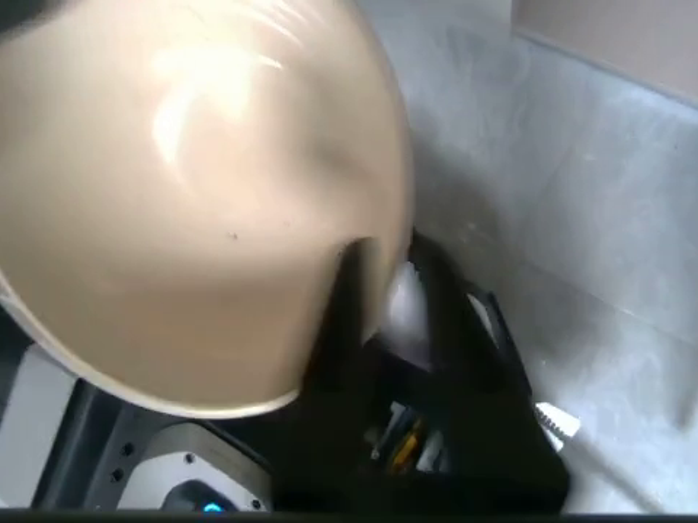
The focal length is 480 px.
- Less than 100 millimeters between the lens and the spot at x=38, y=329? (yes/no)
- no
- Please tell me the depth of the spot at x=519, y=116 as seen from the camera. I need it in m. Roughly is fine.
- Roughly 0.66 meters.
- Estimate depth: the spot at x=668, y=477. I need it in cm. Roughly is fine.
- The depth is 65 centimeters.
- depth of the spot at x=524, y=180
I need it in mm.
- 669 millimeters, roughly.
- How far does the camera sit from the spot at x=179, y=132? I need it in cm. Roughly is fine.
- Close to 17 centimeters.
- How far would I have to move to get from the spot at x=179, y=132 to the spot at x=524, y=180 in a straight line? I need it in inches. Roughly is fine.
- I'd say 23 inches.
